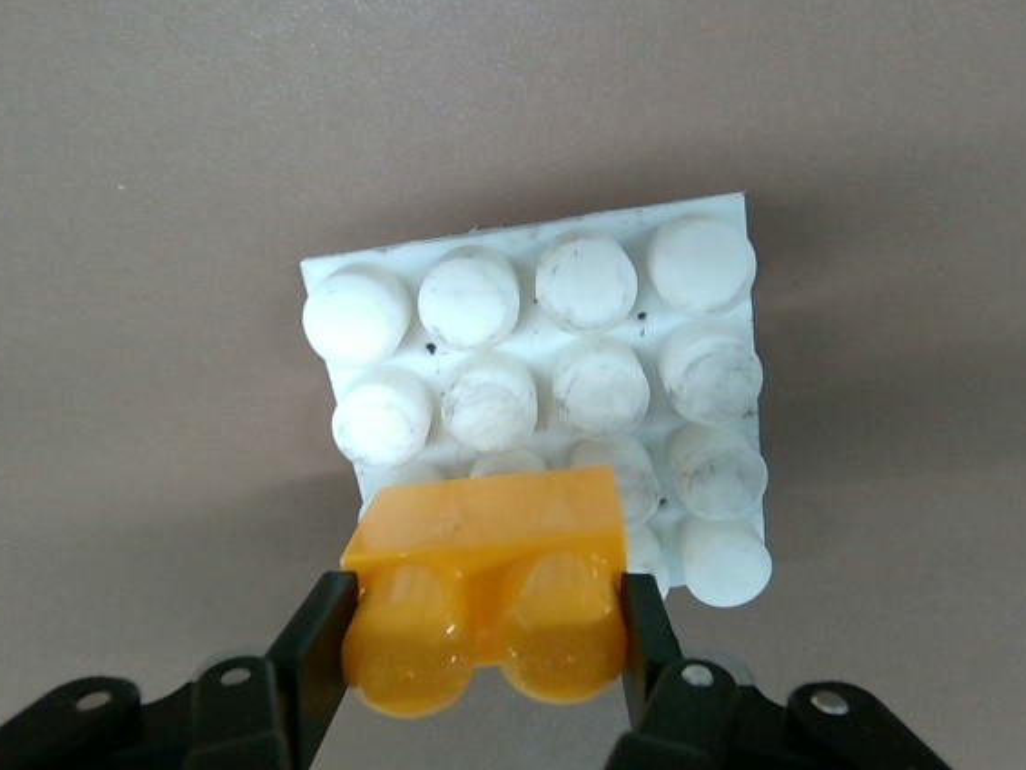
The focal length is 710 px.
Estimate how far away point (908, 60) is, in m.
0.190
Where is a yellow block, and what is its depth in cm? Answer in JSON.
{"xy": [483, 571], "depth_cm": 14.8}
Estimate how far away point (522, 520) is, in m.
0.157
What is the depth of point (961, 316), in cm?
21.4
